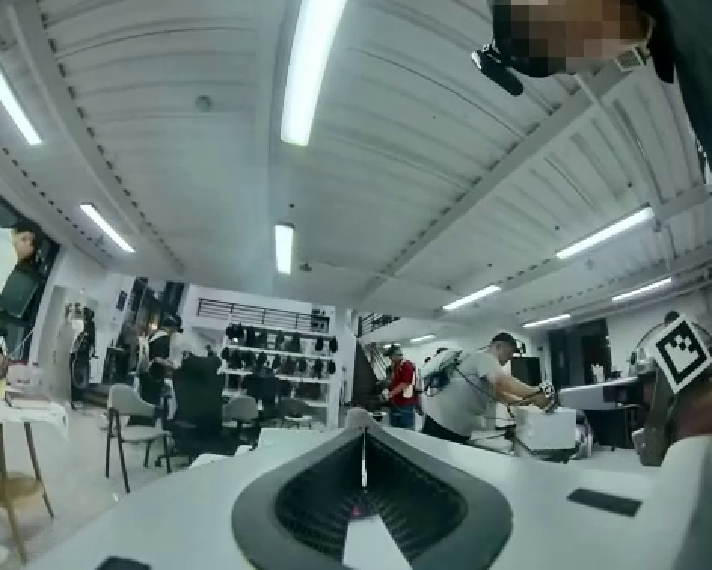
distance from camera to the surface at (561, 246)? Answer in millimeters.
2408
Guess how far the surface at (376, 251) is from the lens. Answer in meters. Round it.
3.12
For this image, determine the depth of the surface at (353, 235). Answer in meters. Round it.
2.87
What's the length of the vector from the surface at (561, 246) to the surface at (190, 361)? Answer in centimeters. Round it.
440
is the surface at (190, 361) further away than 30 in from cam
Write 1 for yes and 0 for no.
1
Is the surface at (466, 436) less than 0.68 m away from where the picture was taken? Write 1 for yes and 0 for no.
0
